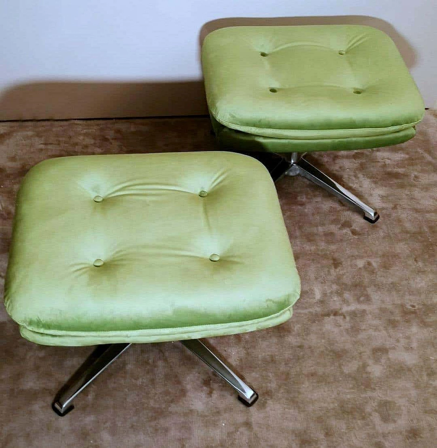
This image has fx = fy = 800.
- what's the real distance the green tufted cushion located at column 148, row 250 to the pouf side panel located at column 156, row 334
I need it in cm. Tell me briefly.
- 15 cm
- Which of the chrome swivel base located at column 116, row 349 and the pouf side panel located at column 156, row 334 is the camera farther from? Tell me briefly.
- The chrome swivel base is the more distant one.
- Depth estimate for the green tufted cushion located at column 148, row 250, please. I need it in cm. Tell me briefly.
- Somewhere near 142 cm.
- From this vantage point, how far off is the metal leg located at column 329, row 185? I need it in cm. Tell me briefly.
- It's roughly 191 cm from the lens.
